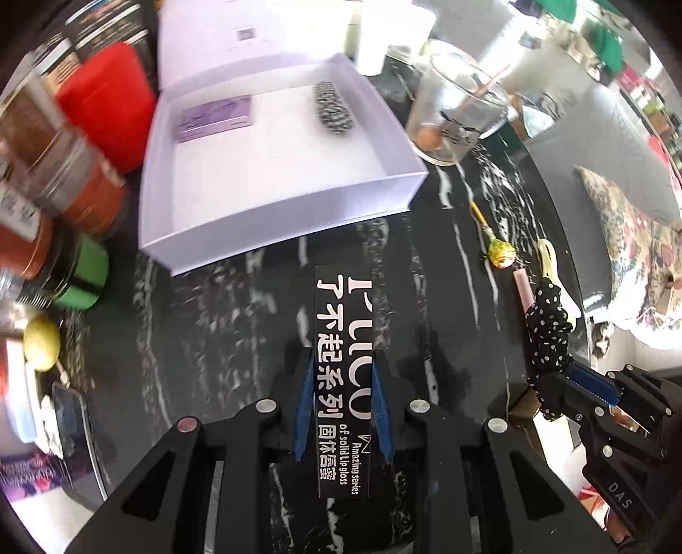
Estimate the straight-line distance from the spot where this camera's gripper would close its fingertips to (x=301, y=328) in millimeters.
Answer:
77

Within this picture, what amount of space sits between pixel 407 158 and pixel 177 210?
0.218 m

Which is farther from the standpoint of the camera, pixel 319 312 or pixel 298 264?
pixel 298 264

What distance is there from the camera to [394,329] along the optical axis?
0.685 ft

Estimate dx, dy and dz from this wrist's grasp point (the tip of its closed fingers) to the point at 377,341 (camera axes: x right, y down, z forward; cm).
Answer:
(3.0, 0.7, 7.4)

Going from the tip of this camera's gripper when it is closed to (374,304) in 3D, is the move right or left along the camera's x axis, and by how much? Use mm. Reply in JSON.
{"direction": "right", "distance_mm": 29}

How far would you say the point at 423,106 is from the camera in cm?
19.9

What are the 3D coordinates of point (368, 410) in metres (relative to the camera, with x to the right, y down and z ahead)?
(0.013, 0.054, 0.108)

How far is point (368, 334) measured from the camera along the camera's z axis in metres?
0.112

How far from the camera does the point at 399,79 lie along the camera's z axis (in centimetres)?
30.4

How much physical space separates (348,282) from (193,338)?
15.1 centimetres

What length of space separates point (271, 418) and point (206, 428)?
0.079 ft

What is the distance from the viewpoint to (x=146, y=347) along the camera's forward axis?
18.0cm

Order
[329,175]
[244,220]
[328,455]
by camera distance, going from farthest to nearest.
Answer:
1. [329,175]
2. [244,220]
3. [328,455]

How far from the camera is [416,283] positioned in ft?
0.723

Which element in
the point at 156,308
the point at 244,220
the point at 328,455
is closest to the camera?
the point at 328,455

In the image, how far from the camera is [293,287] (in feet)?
0.683

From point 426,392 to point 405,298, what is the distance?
0.271 ft

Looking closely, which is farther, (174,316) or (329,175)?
(329,175)

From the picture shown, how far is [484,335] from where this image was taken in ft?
0.710

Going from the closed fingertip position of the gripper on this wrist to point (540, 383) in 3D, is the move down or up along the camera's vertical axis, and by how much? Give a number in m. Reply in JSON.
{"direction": "down", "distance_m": 0.025}

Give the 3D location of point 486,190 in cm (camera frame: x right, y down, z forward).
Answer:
(17.5, -11.7, 26.0)

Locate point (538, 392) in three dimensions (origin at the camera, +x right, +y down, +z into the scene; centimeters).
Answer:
(12.9, 6.8, 12.3)

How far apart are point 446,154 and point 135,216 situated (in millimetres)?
338

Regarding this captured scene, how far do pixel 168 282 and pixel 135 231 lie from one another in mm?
78

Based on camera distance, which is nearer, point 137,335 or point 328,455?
point 328,455

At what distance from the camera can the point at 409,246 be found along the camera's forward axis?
0.749ft
